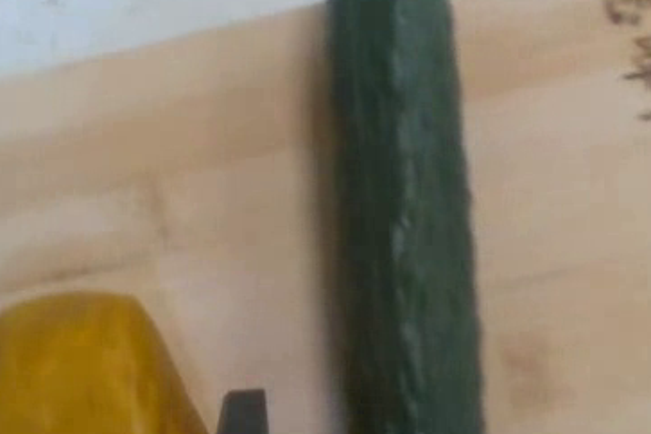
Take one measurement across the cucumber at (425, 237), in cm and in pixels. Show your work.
Real span: about 3.7 cm
Opposite edges: (338, 243), (472, 234)
Span in the image = sqrt((472 - 338)^2 + (243 - 234)^2) = 134 px
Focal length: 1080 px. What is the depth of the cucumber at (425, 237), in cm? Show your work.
Depth = focal length * real span / span in the image = 1080 * 3.7 / 134 = 29.8 cm
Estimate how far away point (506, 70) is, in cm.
33.6
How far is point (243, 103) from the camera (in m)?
0.34
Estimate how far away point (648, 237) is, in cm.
31.8
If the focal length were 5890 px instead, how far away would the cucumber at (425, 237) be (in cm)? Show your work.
Depth = focal length * real span / span in the image = 5890 * 3.7 / 134 = 162.6 cm
